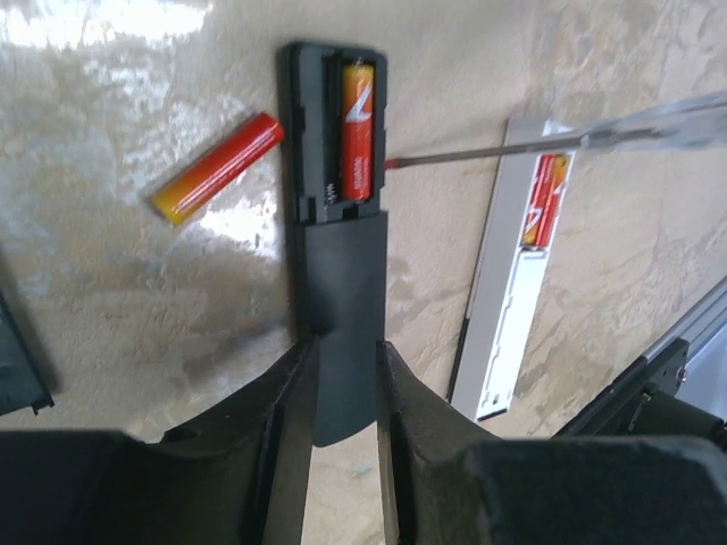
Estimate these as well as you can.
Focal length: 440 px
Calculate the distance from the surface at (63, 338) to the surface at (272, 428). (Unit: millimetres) 84 millimetres
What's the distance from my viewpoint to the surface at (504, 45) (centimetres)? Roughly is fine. 19 centimetres
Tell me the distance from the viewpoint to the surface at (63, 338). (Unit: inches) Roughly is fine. 5 inches
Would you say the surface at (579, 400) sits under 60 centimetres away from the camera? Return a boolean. True
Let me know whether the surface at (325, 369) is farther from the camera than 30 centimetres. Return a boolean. False
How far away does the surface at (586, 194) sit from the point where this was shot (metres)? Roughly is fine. 0.27 metres
